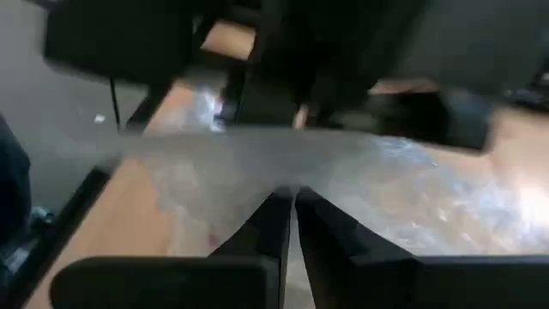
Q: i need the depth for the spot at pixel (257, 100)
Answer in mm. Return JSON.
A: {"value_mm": 88}
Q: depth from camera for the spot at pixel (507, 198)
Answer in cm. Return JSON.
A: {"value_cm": 24.0}
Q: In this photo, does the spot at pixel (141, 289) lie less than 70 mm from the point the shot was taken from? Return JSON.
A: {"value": true}
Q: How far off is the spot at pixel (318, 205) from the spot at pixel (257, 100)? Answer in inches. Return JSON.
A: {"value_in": 1.5}
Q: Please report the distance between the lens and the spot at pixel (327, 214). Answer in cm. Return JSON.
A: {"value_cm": 7.9}
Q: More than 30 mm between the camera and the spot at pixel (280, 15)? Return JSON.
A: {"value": true}
